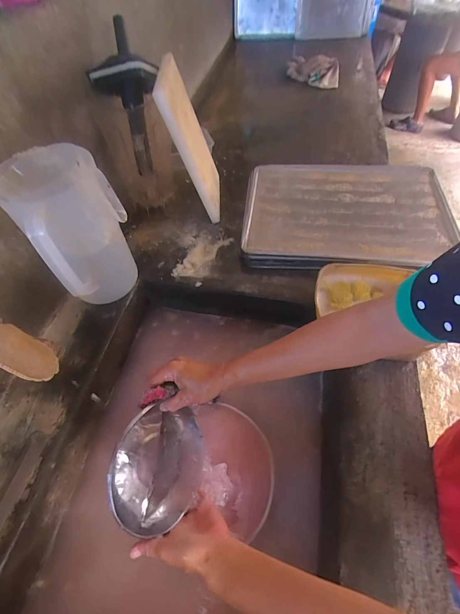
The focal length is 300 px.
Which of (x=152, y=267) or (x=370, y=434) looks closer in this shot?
(x=370, y=434)

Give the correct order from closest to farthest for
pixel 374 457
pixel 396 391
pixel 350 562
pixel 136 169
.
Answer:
1. pixel 350 562
2. pixel 374 457
3. pixel 396 391
4. pixel 136 169

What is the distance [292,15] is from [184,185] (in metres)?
1.455

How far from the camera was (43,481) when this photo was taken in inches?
18.05

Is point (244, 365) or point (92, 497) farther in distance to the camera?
point (92, 497)

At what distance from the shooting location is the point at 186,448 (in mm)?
463

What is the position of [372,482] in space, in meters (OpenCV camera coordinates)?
(0.201, 0.247, 0.430)

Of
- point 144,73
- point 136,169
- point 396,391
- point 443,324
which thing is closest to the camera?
point 443,324

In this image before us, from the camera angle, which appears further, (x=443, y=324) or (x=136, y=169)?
(x=136, y=169)

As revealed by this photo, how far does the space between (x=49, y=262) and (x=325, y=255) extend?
50.2cm

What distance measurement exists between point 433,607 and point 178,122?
0.827 metres

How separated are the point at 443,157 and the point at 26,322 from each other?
266.2cm

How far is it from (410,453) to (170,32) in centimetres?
132.1

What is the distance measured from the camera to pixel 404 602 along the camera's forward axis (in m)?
0.360

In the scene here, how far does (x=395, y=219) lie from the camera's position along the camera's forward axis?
2.257 ft

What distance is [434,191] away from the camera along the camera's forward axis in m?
0.737

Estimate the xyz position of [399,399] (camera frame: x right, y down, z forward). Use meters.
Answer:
(0.275, 0.151, 0.495)

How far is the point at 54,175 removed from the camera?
1.697ft

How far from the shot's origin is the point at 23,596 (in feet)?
1.423

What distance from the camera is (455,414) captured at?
1.178 meters

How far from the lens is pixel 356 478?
0.432 m

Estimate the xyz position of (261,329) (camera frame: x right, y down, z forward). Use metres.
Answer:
(0.070, 0.051, 0.679)

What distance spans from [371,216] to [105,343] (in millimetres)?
645
